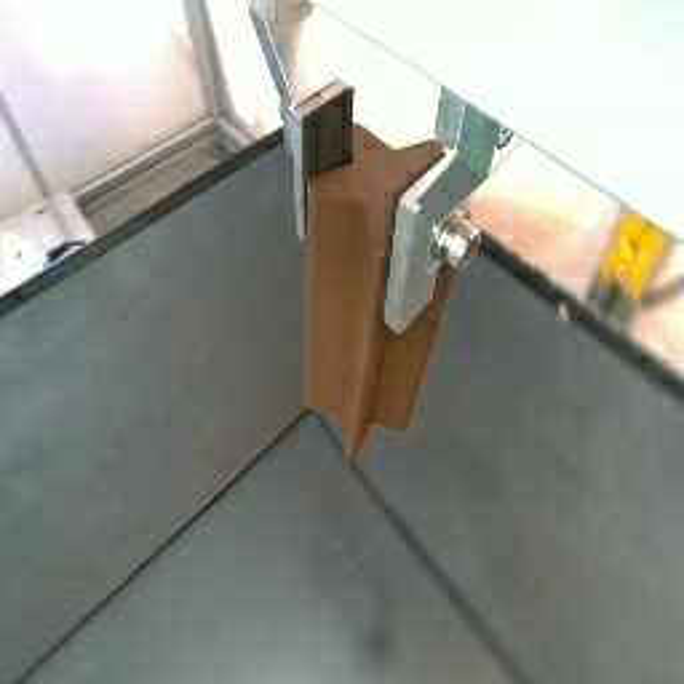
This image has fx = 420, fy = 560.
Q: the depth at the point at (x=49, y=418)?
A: It's roughly 36.3 cm from the lens.
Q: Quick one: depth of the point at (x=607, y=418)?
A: Estimated at 31.5 cm.
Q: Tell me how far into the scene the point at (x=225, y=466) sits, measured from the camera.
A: Around 43.5 cm.
